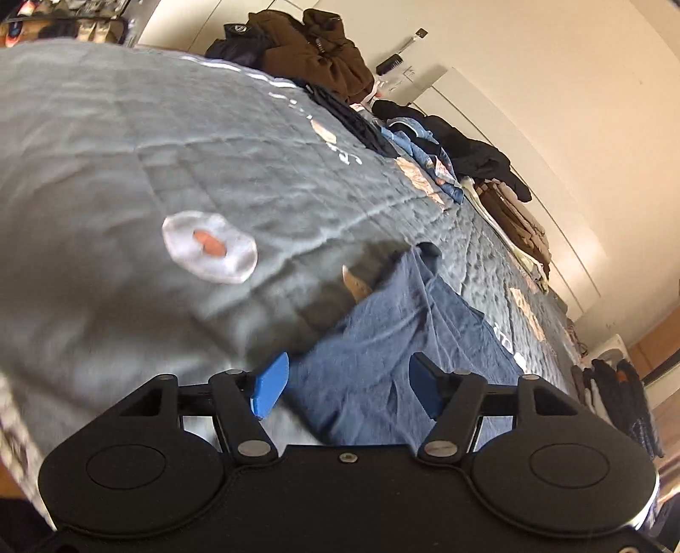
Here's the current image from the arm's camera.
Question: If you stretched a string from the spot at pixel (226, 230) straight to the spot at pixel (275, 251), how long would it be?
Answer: About 4.2 centimetres, straight-line.

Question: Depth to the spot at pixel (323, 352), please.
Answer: The camera is 19.9 centimetres from the spot at pixel (323, 352).

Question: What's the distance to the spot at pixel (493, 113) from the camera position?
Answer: The depth is 154.2 centimetres.

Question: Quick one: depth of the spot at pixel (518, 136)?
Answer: Close to 153.3 centimetres.

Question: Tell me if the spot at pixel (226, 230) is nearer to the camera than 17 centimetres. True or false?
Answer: False.

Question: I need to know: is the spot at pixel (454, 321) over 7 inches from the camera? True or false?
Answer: True.

